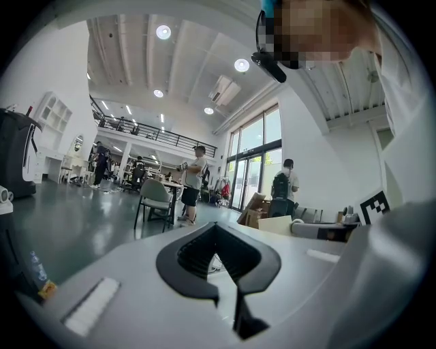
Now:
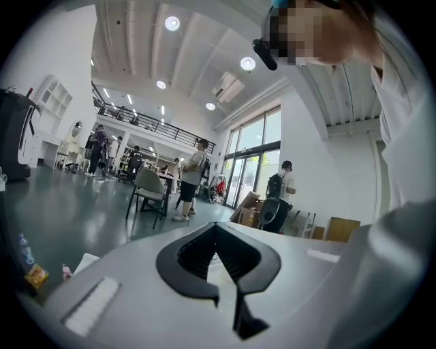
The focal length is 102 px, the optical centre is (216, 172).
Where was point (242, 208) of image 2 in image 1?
[249, 209]
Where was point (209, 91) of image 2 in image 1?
[206, 96]
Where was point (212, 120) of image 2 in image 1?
[212, 124]
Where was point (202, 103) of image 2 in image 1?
[200, 108]
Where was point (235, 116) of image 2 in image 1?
[234, 118]
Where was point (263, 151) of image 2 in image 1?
[265, 151]
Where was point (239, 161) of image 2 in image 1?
[242, 163]
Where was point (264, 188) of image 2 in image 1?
[269, 188]
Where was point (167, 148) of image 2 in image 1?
[169, 156]
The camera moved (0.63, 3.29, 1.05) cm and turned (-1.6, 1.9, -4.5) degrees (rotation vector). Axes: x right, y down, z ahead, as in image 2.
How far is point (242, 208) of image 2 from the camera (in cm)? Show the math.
In image 1: (249, 209)
Lens distortion: small
With the camera's turn undone = (249, 209) rotated by (1.6, -1.9, 4.5) degrees = (242, 208)
Shift in x = 242 − 242 = 0 px, too small to triangulate
Depth ≈ 249.8 cm
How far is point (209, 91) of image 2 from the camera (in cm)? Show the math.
In image 1: (206, 96)
Lens distortion: too large to triangulate
Depth ≈ 505.3 cm
